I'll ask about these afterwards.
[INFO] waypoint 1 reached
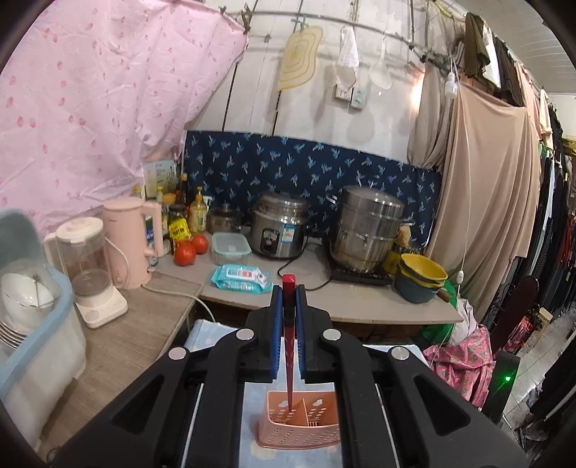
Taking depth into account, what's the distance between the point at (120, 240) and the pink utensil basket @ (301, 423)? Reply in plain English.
approx 57.2 centimeters
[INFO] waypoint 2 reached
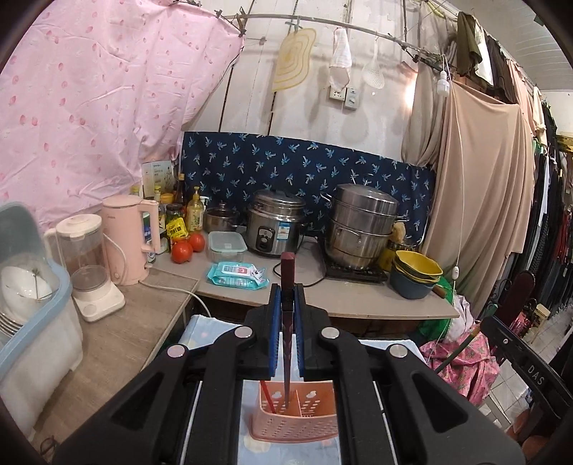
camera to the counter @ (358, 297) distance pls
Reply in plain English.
It's about 76.1 centimeters away.
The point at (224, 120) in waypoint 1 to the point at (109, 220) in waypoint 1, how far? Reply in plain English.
Straight line: 89.4 centimeters.
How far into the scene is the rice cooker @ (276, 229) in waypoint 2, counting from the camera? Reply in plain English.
88.7 centimeters.
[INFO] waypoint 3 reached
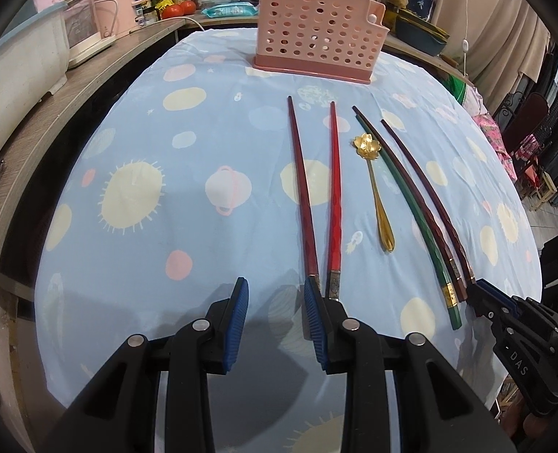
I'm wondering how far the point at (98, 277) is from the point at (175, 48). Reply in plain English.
~44.4 centimeters
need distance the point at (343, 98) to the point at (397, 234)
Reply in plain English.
They're about 18.4 centimeters apart.
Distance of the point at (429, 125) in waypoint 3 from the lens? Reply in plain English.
That's 24.2 centimeters.
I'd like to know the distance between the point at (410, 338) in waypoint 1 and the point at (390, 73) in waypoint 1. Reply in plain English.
approx 146.5 centimeters
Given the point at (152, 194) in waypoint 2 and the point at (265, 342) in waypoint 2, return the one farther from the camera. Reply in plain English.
The point at (152, 194) in waypoint 2 is further away.
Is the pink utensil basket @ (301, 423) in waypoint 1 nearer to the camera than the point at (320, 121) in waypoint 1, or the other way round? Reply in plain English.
The pink utensil basket @ (301, 423) in waypoint 1, by the look of it.
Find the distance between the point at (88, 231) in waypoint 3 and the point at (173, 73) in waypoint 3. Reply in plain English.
roughly 25.1 centimeters
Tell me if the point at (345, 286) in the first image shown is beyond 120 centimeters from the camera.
no
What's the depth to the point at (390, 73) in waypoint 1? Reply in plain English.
It's about 96.6 centimeters away.
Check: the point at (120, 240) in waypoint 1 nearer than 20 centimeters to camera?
no
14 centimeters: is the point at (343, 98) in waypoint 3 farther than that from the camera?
yes
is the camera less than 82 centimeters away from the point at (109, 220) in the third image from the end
yes
